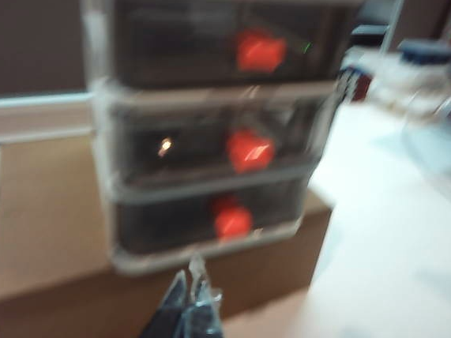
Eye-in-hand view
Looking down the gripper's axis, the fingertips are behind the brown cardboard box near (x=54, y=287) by 78 mm.
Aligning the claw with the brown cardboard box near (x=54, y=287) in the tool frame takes 90 mm to the left and 91 mm down.
